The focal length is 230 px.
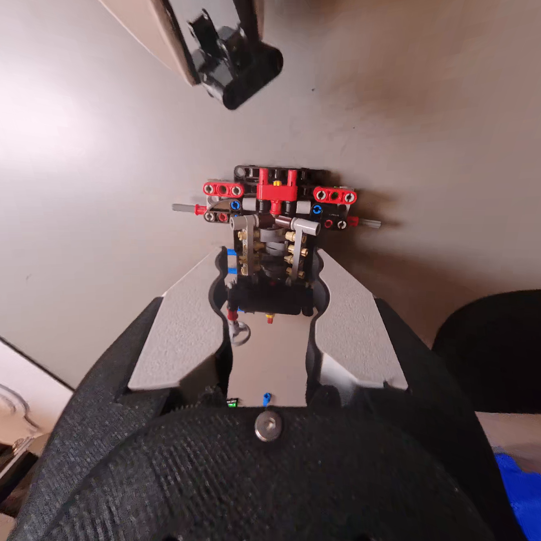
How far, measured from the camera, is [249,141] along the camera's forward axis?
14.2 cm

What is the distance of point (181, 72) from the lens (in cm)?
7.7

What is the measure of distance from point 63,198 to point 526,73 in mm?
294

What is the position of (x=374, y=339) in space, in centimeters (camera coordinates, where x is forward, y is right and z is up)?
(7.5, 3.5, -2.3)

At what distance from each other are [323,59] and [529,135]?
0.124 m

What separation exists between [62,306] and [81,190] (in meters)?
0.124

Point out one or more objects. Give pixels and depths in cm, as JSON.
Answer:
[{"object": "lego model", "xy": [276, 228], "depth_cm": 13.7}]

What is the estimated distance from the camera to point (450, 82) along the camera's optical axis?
121mm

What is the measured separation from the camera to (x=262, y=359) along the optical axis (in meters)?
0.229

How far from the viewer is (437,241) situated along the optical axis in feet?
0.528

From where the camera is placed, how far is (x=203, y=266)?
0.112 meters

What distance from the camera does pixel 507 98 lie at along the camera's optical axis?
122 millimetres

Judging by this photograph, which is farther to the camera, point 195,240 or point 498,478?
point 195,240

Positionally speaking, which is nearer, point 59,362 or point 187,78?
point 187,78

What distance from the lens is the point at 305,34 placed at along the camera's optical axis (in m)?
0.117

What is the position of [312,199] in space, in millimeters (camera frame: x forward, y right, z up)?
(136, 25, 43)

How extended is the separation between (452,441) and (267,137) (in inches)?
6.16

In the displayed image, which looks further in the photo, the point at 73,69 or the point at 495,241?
the point at 495,241
